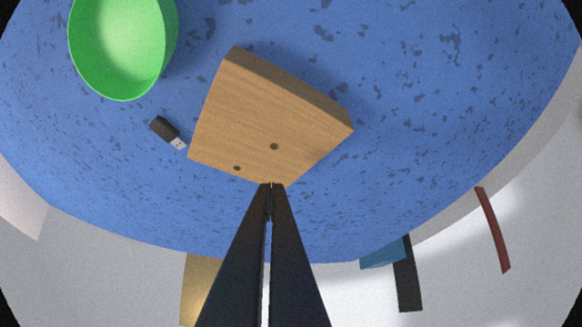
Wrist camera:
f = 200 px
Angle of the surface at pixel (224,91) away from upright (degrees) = 90
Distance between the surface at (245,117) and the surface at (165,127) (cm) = 8
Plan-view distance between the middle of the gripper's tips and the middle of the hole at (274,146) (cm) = 1
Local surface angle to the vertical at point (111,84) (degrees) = 10
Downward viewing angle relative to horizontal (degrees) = 39
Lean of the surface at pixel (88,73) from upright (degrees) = 6
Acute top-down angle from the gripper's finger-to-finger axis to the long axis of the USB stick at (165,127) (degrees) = 61
